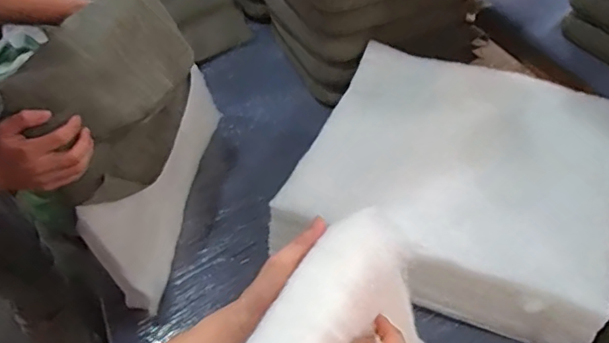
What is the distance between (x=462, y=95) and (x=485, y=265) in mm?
395

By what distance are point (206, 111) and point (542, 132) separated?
72.4cm

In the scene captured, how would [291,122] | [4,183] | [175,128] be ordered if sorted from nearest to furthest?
[4,183], [175,128], [291,122]

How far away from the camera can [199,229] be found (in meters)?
1.048

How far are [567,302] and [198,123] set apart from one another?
2.616 ft

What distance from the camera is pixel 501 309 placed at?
2.608 ft

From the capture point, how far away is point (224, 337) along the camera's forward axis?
0.468 meters

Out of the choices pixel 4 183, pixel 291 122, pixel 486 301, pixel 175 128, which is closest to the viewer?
pixel 4 183

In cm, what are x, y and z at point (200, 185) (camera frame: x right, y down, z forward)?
(-22.8, 3.0, 112.6)

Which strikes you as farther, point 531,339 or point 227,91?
point 227,91

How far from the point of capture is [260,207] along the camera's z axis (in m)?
1.075

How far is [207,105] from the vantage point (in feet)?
3.931

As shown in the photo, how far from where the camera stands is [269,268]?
1.600 feet

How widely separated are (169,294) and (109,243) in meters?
0.193

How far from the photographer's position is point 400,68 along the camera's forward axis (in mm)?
1098

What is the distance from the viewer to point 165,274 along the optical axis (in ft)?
3.071

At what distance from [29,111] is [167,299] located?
0.427 metres

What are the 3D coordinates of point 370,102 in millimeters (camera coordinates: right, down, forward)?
(135, -143, 1053)

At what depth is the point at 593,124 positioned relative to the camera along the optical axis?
0.997m

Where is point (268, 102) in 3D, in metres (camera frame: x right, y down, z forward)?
(-0.090, -0.173, 1.276)

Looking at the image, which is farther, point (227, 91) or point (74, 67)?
point (227, 91)

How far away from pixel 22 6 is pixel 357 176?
69.9cm
